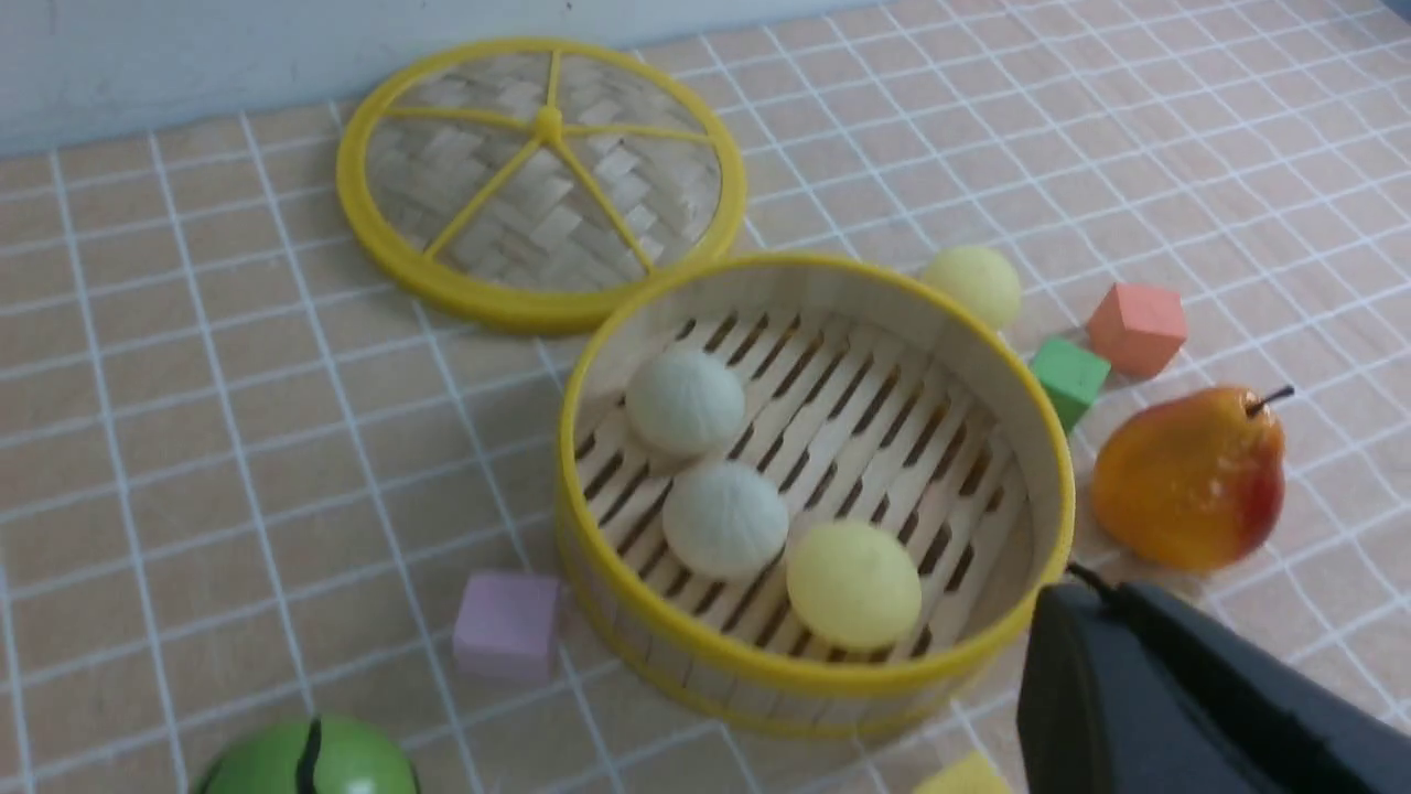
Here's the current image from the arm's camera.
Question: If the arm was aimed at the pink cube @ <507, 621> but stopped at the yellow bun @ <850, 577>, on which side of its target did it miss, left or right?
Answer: right

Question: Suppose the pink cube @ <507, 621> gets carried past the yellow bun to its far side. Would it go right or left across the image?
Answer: right

